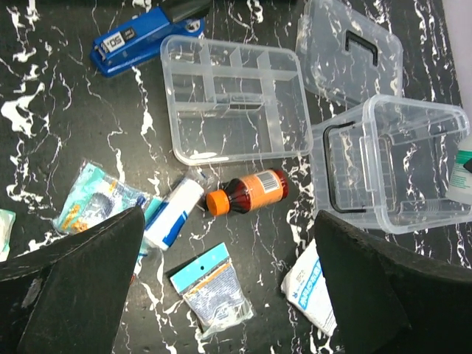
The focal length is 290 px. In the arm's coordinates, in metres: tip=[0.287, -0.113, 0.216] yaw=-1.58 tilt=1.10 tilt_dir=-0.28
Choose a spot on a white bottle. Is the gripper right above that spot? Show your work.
White bottle: pixel (459, 192)
Going straight down, the gripper lands at: (154, 221)
Error right in the image ≈ 0.297 m
Error up in the image ≈ 0.032 m
Image right, in the arm's axes = (cos(yaw), sin(yaw)) = (cos(-1.58), sin(-1.58)) = (-0.009, -1.000)
Image up, in the arm's axes = (-sin(yaw), cos(yaw)) = (1.000, -0.009)
Move = error right · image right + error up · image up = 0.297 · (-0.009, -1.000) + 0.032 · (1.000, -0.009) = (0.029, -0.297) m
New position = tip + move = (0.287, -0.113) + (0.029, -0.297) = (0.316, -0.410) m
Length of the move = √(0.029² + (-0.297)²) = 0.298 m
Lined up (within 0.02 m)? 0.298 ≥ 0.02, so no
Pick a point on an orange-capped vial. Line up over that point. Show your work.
Orange-capped vial: pixel (246, 193)
Going straight down, the gripper lands at: (154, 221)
Error right in the image ≈ 0.101 m
Error up in the image ≈ 0.033 m
Image right, in the arm's axes = (cos(yaw), sin(yaw)) = (cos(-1.58), sin(-1.58)) = (-0.009, -1.000)
Image up, in the arm's axes = (-sin(yaw), cos(yaw)) = (1.000, -0.009)
Move = error right · image right + error up · image up = 0.101 · (-0.009, -1.000) + 0.033 · (1.000, -0.009) = (0.032, -0.101) m
New position = tip + move = (0.287, -0.113) + (0.032, -0.101) = (0.319, -0.214) m
Length of the move = √(0.032² + (-0.101)²) = 0.106 m
Lined up to begin with (within 0.02 m)? 0.106 ≥ 0.02, so no
